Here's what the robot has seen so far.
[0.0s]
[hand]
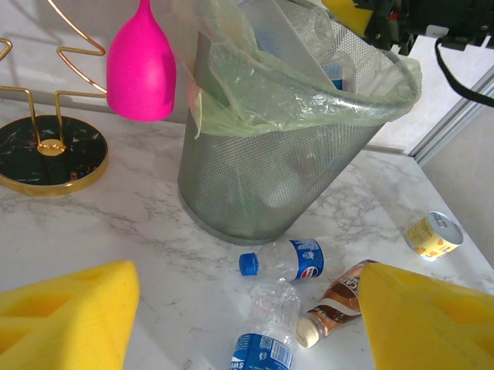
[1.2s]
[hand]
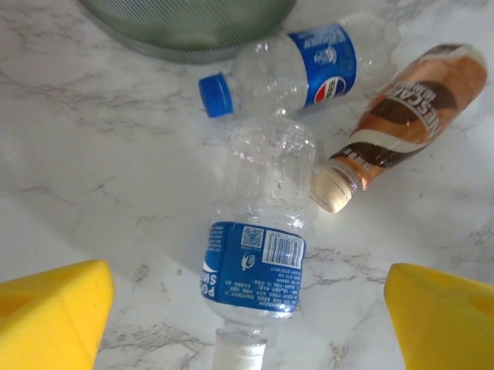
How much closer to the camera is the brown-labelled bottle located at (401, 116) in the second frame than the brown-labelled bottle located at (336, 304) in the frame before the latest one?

17.9 cm

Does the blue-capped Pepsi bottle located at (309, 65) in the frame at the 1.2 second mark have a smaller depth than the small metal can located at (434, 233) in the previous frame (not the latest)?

yes

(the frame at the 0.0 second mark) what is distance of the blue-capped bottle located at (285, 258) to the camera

around 41.4 cm

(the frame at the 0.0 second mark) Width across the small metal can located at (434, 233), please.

around 9.4 cm

